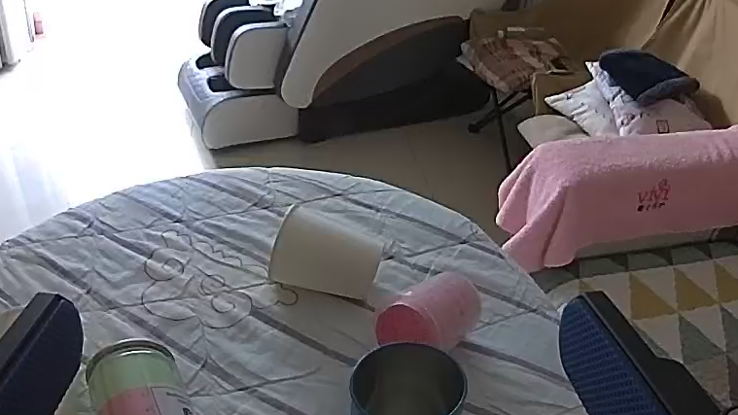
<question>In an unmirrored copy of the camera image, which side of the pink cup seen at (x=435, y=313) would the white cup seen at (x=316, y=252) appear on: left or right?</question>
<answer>Left</answer>
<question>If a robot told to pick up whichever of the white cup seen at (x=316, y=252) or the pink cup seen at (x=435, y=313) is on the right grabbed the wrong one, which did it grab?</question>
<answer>The white cup</answer>
